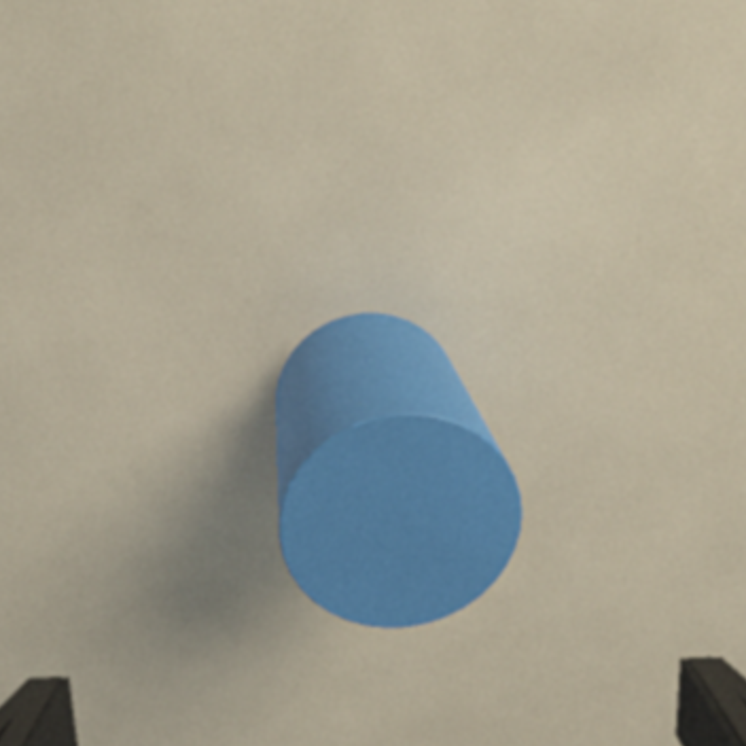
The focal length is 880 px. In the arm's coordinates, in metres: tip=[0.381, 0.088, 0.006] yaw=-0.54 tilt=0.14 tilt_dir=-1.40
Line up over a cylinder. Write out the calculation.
Cylinder: pixel (388, 477)
Going straight down, the gripper lands at: (334, 454)
Error right in the image ≈ 0.012 m
Error up in the image ≈ -0.006 m
Image right, in the arm's axes = (cos(yaw), sin(yaw)) = (cos(-0.54), sin(-0.54)) = (0.858, -0.514)
Image up, in the arm's axes = (-sin(yaw), cos(yaw)) = (0.514, 0.858)
Move = error right × image right + error up × image up = 0.012 × (0.858, -0.514) + (-0.006) × (0.514, 0.858) = (0.007, -0.011) m
Goal = tip + move = (0.381, 0.088) + (0.007, -0.011) = (0.388, 0.077) m
Length of the move = √(0.007² + (-0.011)²) = 0.013 m
Lined up to begin with (within 0.02 m)? 0.013 < 0.02, so yes
